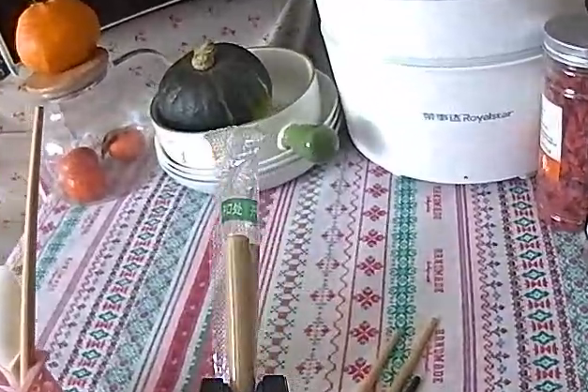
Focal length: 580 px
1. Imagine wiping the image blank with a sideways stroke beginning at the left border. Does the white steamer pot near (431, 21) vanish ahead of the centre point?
no
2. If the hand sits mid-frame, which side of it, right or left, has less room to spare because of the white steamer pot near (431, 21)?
right
